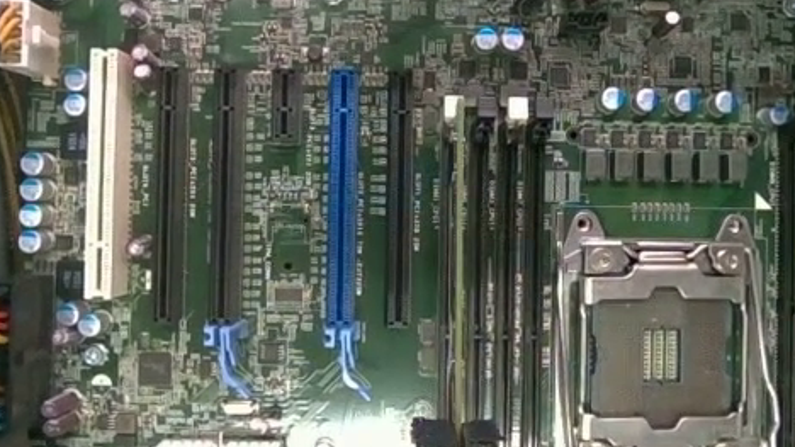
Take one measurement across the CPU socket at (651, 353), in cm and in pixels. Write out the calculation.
Real span ≈ 7.9 cm
Edges: (552, 353), (766, 353)
Span in pixels = 766 − 552 = 214 px
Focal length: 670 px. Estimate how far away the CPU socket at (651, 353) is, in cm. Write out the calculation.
Depth = focal length × real span ÷ span in pixels = 670 × 7.9 ÷ 214 = 24.7 cm
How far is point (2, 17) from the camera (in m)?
0.214
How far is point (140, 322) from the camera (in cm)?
24.0
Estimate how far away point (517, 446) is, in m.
0.240
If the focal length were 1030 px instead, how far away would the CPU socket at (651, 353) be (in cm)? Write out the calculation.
Depth = focal length × real span ÷ span in pixels = 1030 × 7.9 ÷ 214 = 38.0 cm
